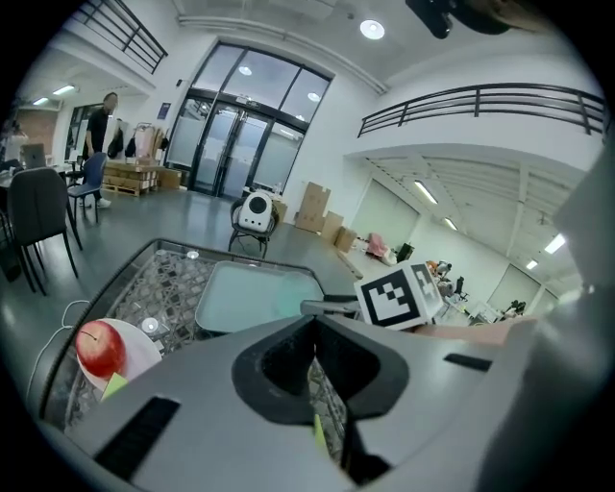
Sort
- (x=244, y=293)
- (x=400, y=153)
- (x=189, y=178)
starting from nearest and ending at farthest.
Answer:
1. (x=244, y=293)
2. (x=400, y=153)
3. (x=189, y=178)

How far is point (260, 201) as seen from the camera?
139.9 centimetres

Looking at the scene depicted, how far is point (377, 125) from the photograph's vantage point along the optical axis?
2839 mm

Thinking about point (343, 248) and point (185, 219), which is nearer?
point (185, 219)

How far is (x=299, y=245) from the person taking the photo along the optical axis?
276.6 cm

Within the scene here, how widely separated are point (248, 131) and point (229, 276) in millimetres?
4245

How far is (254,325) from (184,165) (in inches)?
182.57

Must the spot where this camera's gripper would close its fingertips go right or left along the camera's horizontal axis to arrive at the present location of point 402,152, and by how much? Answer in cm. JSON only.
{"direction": "right", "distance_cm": 179.8}

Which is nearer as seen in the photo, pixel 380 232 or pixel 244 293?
pixel 244 293

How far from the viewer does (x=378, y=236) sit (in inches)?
200.71

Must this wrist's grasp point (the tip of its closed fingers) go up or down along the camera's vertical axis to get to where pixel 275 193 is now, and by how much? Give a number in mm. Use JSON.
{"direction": "up", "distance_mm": 778}

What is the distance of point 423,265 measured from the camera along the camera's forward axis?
0.15 metres

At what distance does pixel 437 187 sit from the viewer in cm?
287.7

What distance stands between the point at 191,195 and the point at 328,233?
3.84 meters

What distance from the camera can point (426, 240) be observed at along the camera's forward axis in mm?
5635

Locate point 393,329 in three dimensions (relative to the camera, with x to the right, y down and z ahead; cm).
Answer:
(8.6, 8.5, 12.3)

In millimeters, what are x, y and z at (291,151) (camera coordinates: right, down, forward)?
(-472, -2592, 3585)

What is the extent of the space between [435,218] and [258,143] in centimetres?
764.7

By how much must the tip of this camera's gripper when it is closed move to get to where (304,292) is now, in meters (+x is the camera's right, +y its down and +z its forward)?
(-0.019, 0.063, 0.234)

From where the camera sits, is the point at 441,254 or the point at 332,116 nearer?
the point at 332,116

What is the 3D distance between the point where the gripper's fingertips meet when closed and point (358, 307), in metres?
0.09

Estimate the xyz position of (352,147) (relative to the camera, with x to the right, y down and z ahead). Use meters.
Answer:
(1.197, -2.700, 3.480)

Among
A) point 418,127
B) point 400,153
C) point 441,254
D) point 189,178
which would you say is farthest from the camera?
point 441,254

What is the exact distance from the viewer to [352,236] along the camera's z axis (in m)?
4.29

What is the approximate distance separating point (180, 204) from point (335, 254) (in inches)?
136.01

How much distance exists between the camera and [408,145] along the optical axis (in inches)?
75.23

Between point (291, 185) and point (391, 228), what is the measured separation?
4.12 metres
